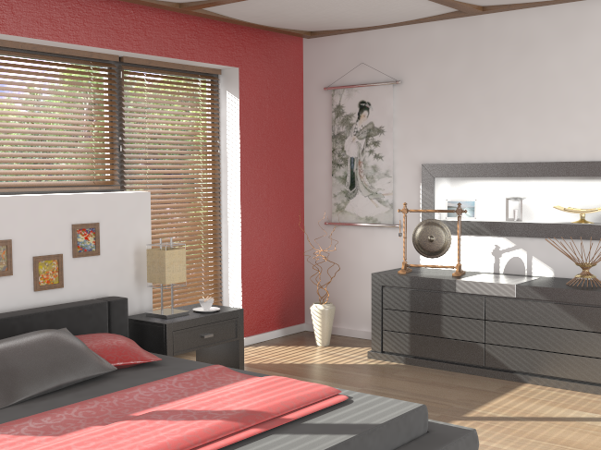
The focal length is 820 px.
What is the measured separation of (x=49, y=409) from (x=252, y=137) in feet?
10.6

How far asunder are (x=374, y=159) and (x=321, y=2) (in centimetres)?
167

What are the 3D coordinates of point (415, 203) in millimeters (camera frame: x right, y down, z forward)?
(859, -159, 6176)

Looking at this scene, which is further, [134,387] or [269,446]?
[134,387]

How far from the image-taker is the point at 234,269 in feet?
20.5

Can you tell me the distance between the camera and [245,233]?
6224 mm

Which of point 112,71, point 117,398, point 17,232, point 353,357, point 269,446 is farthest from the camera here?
point 353,357

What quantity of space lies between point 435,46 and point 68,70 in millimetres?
2613

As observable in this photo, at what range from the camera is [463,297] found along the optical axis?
5364 mm

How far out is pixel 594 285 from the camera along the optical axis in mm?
5081

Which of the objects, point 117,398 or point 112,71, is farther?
point 112,71

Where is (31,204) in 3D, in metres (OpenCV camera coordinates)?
(-1.52, -0.12, 4.59)

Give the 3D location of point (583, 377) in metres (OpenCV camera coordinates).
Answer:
(1.68, 0.91, 4.92)

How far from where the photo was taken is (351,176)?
6485 mm

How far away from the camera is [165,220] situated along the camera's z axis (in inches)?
229

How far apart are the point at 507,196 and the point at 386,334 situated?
1346mm

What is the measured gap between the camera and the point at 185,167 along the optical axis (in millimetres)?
5931

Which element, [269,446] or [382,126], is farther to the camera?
[382,126]

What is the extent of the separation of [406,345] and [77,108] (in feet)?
8.87

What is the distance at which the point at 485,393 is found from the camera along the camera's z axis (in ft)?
16.1

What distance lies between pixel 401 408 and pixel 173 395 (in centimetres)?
100

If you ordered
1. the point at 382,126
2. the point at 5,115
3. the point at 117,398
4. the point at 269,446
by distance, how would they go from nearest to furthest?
1. the point at 269,446
2. the point at 117,398
3. the point at 5,115
4. the point at 382,126

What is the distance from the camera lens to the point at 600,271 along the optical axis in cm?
539
